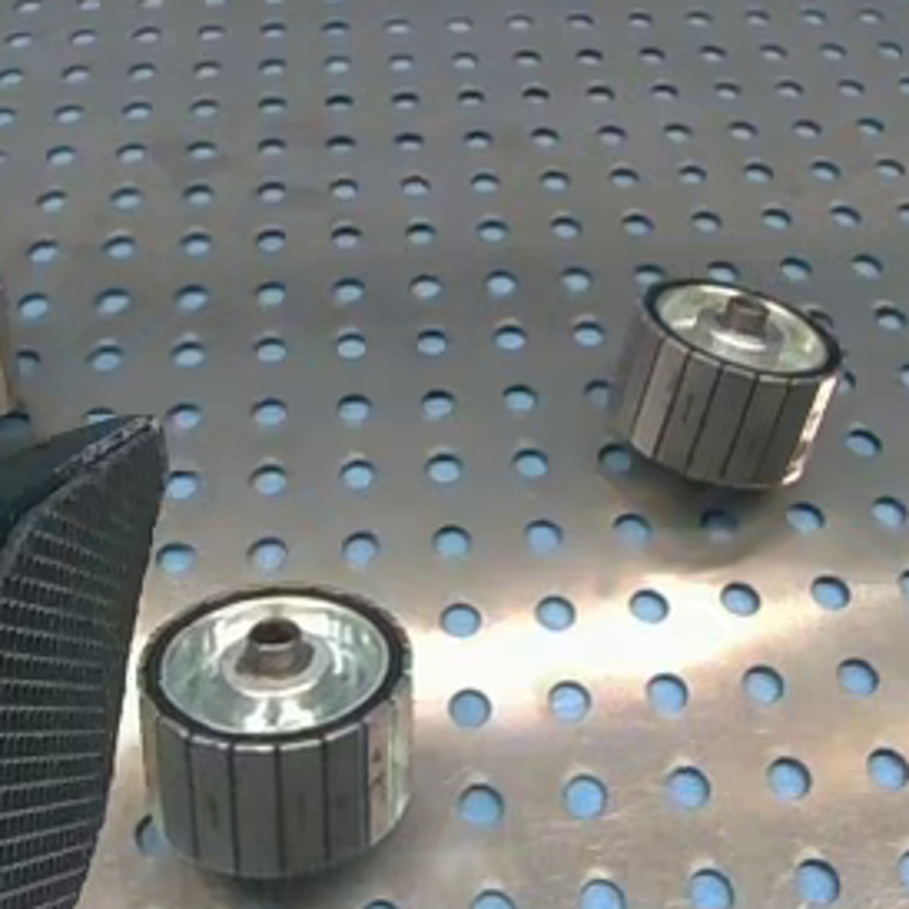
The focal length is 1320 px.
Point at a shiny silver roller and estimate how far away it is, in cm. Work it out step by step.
Location: (280, 721)
Edges: (275, 588), (275, 877)
Span in the image = 877 − 588 = 289 px
True span ≈ 3.9 cm
Depth = focal length × true span ÷ span in the image = 1320 × 3.9 ÷ 289 = 17.8 cm
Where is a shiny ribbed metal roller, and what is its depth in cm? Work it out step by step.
Location: (728, 373)
Edges: (625, 353), (820, 418)
Span in the image = √((820 − 625)² + (418 − 353)²) = 206 px
True span ≈ 3.3 cm
Depth = focal length × true span ÷ span in the image = 1320 × 3.3 ÷ 206 = 21.1 cm
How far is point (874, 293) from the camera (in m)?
0.267
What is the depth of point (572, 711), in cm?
19.9
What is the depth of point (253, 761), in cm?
15.7
